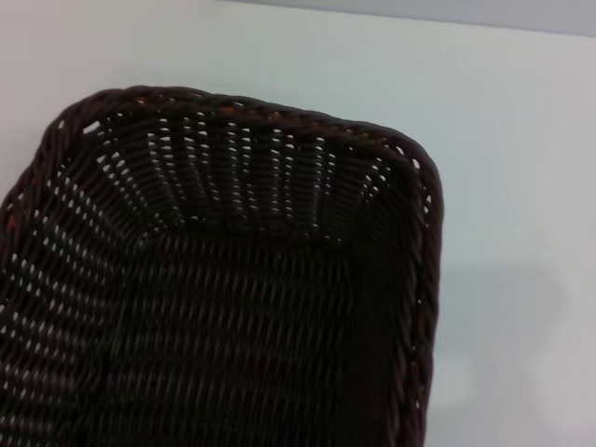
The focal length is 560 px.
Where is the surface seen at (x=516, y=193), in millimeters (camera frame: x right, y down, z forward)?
(143, -21, 383)

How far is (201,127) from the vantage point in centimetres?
30.2

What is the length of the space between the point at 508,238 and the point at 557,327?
0.062m

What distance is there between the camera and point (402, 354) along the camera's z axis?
233 mm

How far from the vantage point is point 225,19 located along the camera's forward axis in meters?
0.460

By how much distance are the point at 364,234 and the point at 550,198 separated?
0.469 feet

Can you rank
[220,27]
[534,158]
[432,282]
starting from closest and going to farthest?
[432,282] < [534,158] < [220,27]

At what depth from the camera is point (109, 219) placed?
329 mm

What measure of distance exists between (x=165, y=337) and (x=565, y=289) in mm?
244

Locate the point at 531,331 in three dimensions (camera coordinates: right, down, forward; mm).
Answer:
(135, 64, 338)

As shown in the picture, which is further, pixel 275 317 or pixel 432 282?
pixel 275 317

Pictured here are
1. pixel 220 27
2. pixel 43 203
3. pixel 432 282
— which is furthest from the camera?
pixel 220 27

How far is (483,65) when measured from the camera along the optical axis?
436 millimetres

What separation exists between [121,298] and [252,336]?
0.269 feet

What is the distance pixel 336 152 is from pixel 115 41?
24.9 centimetres

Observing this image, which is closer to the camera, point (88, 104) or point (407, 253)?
point (407, 253)

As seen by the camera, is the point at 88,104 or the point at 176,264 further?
the point at 176,264

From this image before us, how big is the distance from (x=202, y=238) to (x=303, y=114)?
0.114m

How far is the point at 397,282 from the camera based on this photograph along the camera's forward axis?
266 millimetres

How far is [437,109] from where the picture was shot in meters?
0.416

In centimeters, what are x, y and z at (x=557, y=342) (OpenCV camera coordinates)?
(14.9, 6.9, 33.5)

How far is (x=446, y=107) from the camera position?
0.417 m

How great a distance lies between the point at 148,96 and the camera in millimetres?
299
